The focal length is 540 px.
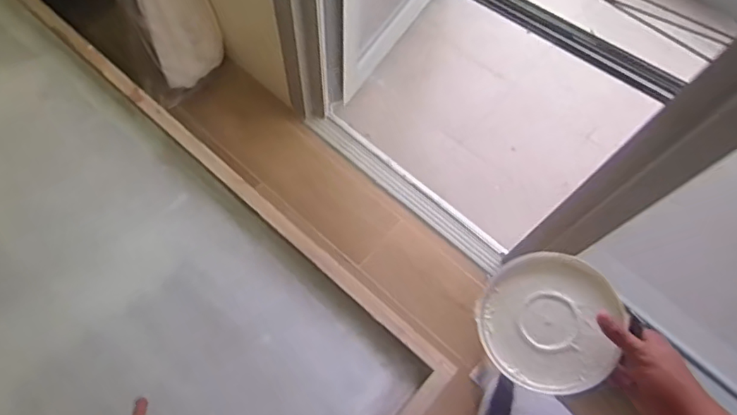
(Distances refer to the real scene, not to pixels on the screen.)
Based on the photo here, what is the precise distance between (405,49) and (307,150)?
0.582 metres

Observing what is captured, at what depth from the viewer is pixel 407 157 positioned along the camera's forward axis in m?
1.867

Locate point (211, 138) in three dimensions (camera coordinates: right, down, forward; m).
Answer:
(-0.506, -0.221, 1.696)

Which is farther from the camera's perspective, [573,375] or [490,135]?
[490,135]

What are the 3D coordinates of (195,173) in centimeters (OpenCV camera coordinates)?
(-41.5, -8.1, 126.5)

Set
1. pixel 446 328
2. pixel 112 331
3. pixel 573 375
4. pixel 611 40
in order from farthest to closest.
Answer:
pixel 611 40, pixel 446 328, pixel 112 331, pixel 573 375

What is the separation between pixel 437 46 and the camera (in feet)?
6.581

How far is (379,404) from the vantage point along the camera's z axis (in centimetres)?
112.2

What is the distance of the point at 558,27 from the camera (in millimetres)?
2092

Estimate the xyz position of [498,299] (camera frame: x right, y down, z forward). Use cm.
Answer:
(17.4, 12.4, 73.4)

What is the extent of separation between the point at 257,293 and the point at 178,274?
0.583 ft

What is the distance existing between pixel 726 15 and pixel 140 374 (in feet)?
7.472

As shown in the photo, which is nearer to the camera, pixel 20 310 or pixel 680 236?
pixel 20 310

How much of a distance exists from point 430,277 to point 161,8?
1.114 meters

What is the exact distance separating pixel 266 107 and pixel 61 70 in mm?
603

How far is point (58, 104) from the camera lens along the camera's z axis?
133.4 centimetres

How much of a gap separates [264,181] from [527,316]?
1.136 metres

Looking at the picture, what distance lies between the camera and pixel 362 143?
5.756 ft

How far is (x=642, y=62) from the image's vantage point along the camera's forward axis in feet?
6.881

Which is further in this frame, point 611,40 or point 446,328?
point 611,40

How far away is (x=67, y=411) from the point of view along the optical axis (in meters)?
1.132

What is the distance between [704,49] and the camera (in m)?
2.031

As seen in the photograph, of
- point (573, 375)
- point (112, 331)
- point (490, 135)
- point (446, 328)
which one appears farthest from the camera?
point (490, 135)
